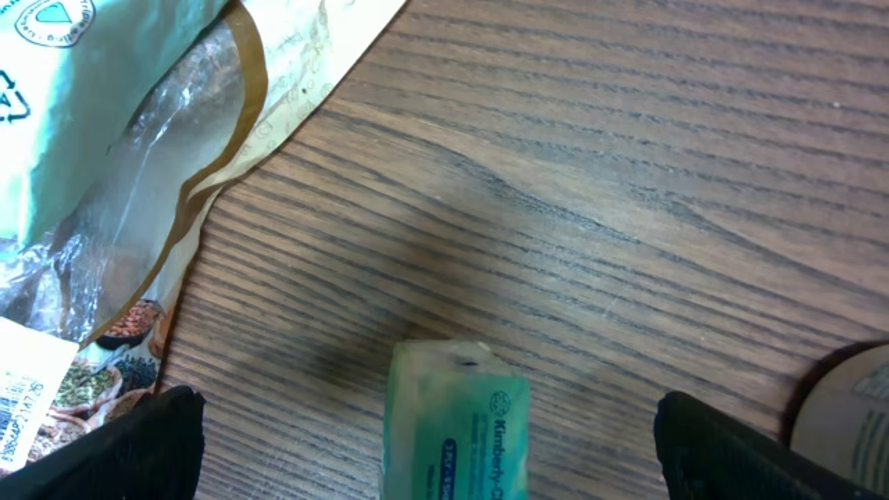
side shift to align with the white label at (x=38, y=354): Left 9 centimeters.
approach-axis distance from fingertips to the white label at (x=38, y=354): 1 centimeter.
